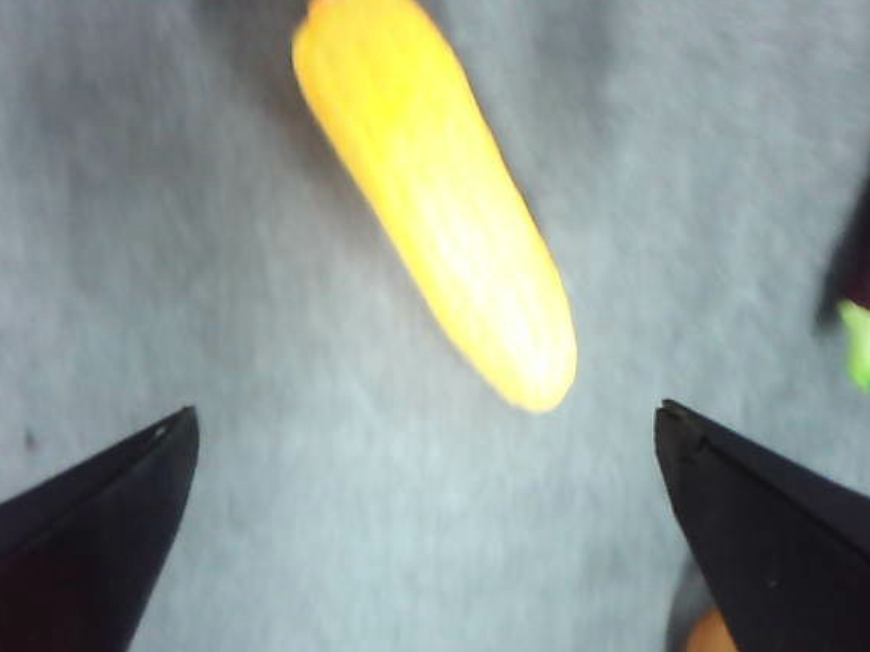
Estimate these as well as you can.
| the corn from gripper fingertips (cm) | 7.6 |
